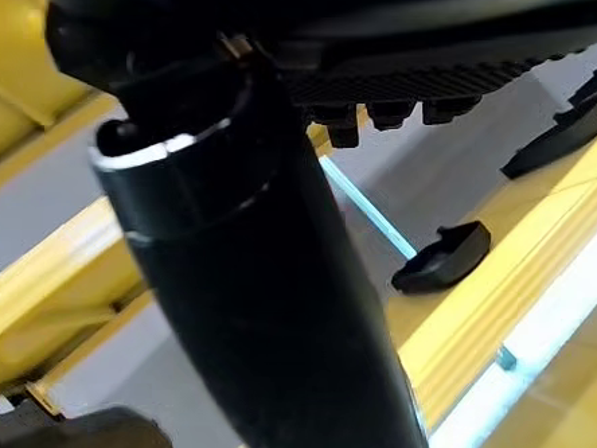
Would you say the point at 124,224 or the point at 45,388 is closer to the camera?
the point at 124,224

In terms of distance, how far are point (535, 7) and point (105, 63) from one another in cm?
5.6

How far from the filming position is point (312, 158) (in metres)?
0.06

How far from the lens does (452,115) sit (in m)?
0.10

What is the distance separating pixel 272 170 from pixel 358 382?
0.04 meters

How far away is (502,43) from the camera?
5.1 centimetres

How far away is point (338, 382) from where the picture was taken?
0.227 ft

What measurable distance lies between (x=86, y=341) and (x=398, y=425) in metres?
0.84

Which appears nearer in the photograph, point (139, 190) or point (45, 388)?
point (139, 190)

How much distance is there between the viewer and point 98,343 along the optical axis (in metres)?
0.81

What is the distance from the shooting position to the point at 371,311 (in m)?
0.07

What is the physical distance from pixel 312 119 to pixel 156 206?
0.05m

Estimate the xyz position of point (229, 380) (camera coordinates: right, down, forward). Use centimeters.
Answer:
(-1.1, 2.5, 6.9)

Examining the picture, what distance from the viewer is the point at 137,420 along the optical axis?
22.7cm

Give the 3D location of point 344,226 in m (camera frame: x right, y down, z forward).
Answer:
(0.008, 0.000, 0.067)

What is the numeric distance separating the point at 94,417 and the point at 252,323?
193 mm

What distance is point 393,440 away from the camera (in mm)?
77

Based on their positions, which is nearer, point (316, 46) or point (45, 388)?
point (316, 46)

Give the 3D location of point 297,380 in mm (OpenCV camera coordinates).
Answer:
(0, 25, 68)

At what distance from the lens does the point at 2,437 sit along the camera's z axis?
12.7cm
